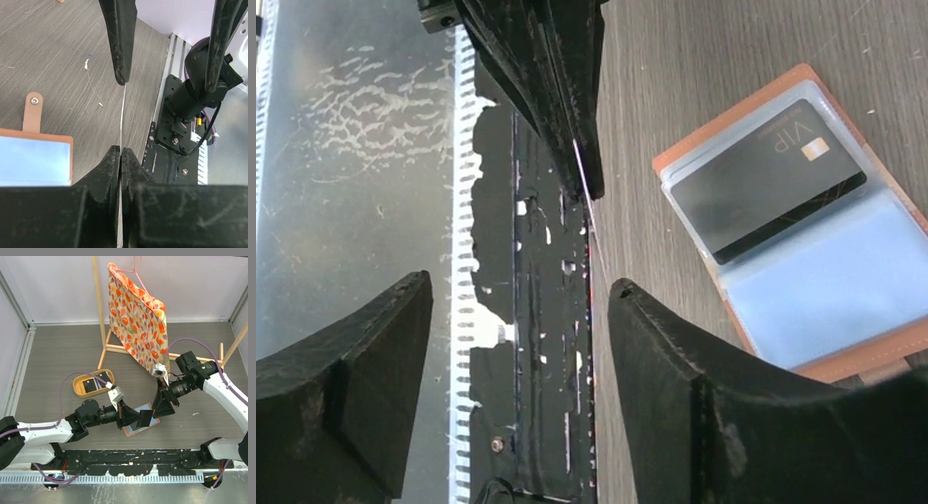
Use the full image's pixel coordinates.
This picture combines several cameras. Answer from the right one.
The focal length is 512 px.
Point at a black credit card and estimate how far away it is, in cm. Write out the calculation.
Pixel: (770, 180)
Edges: (737, 140), (793, 223)
Apparent span = sqrt((793 - 737)**2 + (223 - 140)**2) = 100 px
True span ~ 5.4 cm
Distance from the camera = focal length * true span / apparent span = 512 * 5.4 / 100 = 27.6 cm
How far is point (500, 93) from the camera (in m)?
0.420
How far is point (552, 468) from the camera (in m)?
0.345
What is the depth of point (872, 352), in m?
0.243
